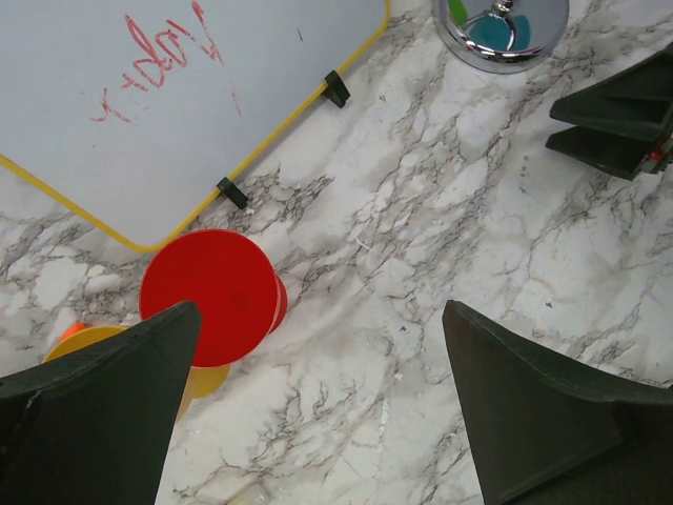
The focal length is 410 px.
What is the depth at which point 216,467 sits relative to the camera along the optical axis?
391mm

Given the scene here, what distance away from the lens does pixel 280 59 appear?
1.224 ft

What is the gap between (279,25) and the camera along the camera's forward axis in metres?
0.36

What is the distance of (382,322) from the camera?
0.41m

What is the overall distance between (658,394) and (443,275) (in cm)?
35.8

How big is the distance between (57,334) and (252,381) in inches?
7.80

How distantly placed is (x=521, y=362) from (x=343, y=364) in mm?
331

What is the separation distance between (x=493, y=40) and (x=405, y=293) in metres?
0.28

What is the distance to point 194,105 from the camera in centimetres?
34.7

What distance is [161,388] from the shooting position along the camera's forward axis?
0.12 metres

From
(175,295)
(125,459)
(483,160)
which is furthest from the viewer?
(483,160)

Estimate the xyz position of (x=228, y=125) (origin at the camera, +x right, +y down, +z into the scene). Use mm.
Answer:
(-101, -120, 373)

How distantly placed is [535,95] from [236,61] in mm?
319

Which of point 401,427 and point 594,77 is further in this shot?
point 594,77

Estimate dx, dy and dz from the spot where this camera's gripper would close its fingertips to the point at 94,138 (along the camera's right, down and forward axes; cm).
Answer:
(-18.2, -11.0, 16.4)

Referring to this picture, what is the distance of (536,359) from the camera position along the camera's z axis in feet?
0.30

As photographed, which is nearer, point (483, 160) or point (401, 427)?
point (401, 427)

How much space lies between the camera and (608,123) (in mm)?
318

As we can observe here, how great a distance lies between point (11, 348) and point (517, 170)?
1.782 ft

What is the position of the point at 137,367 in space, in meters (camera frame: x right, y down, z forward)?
(-0.051, 0.028, 0.104)

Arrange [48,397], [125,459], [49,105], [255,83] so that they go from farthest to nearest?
[255,83] > [49,105] > [125,459] > [48,397]

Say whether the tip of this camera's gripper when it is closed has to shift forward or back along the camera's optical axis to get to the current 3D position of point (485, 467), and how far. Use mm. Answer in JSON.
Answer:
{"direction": "back", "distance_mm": 40}

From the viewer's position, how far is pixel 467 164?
0.44m

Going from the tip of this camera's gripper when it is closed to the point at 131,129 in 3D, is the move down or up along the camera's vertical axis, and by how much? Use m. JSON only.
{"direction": "up", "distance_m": 0.121}

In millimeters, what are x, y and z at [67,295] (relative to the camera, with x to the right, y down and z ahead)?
(-270, 37, 405)

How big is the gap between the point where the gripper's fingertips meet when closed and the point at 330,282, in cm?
26.7

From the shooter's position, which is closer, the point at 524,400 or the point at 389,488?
the point at 524,400
